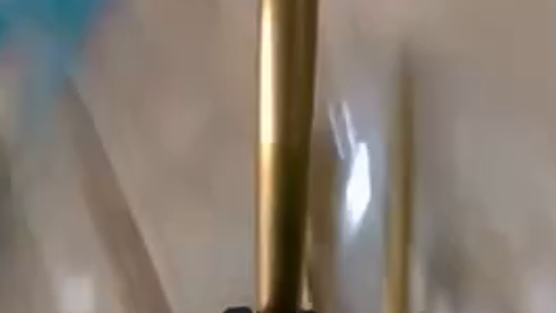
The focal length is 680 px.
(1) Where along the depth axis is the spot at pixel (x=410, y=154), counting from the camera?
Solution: ~10.0 inches.
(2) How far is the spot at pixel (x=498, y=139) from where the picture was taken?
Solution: ~9.8 inches.
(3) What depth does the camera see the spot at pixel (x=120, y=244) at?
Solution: ~10.7 inches.
